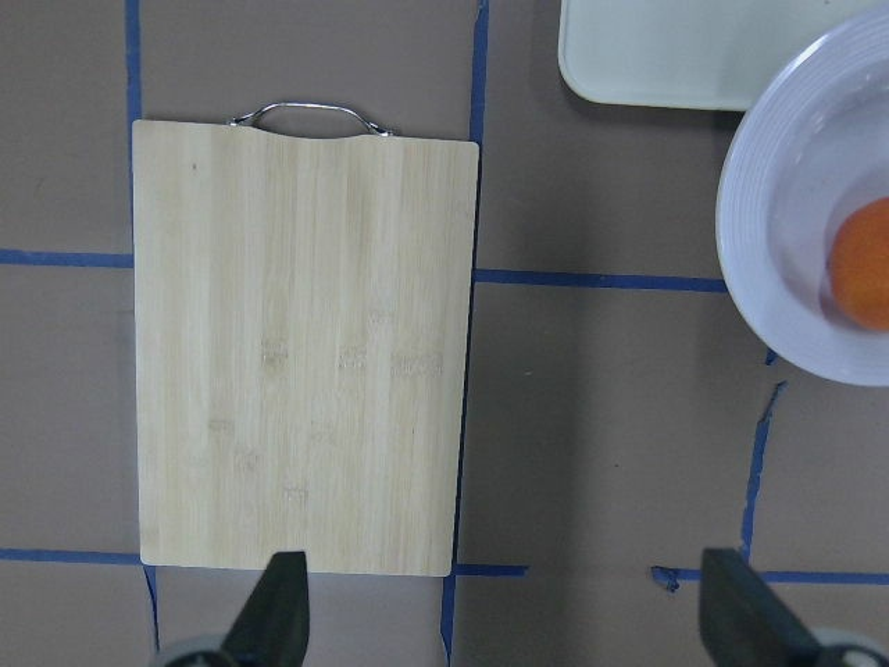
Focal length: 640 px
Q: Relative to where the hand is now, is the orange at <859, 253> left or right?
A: right
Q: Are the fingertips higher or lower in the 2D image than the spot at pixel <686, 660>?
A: higher
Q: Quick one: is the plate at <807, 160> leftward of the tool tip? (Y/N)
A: N
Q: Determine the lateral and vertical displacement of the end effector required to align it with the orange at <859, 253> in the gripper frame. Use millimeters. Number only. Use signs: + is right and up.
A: (240, 81)
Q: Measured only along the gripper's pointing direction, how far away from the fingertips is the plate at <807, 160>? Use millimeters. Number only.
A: 270
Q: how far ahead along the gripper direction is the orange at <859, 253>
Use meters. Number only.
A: 0.251
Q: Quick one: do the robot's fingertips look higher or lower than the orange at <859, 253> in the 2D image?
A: lower
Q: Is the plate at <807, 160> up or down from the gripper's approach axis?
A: up
